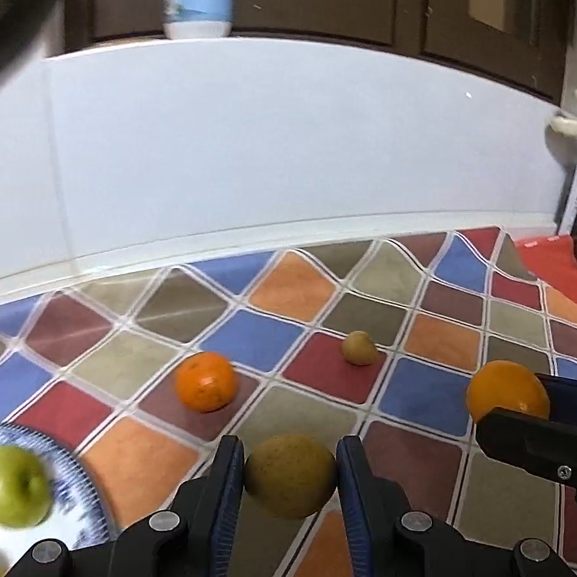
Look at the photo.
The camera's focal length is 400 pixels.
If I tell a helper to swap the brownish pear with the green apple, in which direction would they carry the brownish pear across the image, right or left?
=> left
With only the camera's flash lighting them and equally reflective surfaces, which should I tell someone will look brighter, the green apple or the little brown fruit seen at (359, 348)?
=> the green apple
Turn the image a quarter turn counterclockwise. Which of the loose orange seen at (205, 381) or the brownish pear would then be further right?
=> the brownish pear
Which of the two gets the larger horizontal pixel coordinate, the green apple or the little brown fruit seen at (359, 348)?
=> the little brown fruit
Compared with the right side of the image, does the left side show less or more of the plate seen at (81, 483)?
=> more
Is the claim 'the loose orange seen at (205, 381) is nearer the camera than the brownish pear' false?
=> yes
